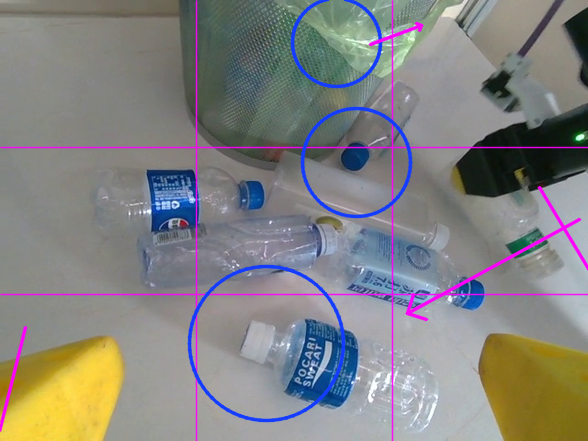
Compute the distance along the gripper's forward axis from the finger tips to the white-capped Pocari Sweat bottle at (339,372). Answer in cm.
13cm
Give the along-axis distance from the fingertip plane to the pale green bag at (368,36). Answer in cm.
23cm
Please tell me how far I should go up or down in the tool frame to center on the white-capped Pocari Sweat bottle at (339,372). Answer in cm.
Down: 15cm
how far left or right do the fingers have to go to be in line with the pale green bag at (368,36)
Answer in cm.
Right: 5cm
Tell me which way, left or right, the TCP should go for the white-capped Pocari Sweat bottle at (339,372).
Right
